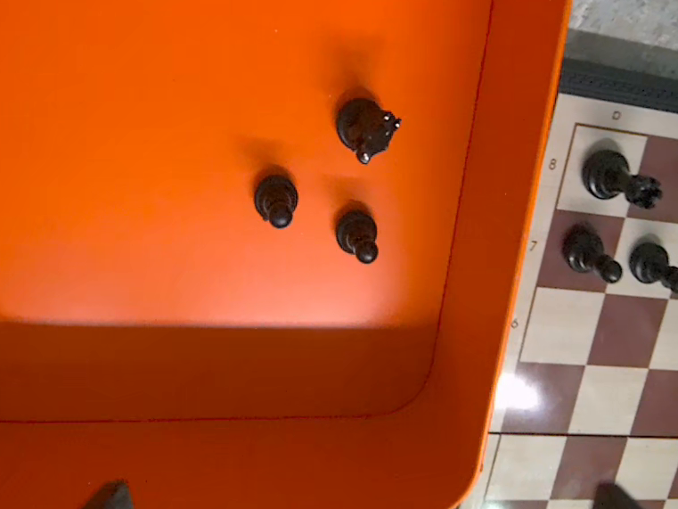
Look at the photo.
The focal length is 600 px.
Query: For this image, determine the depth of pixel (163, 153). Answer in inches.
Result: Roughly 8.2 in.
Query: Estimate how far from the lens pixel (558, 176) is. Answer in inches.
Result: Somewhere near 8.8 in.
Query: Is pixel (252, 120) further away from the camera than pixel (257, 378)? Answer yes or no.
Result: No
